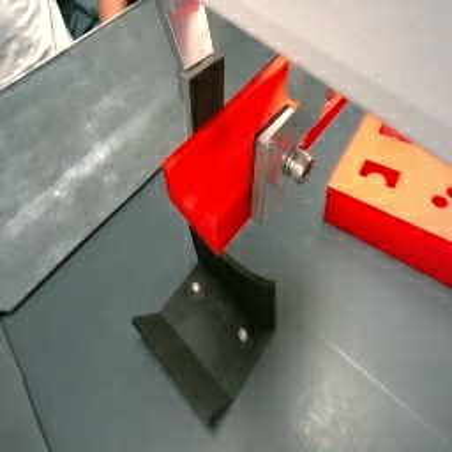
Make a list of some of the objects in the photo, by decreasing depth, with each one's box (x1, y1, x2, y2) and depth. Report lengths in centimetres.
- gray metal panel: [0, 2, 184, 311], 44.2 cm
- red foam block: [325, 115, 452, 286], 32.0 cm
- gray metal panel: [5, 106, 452, 452], 28.2 cm

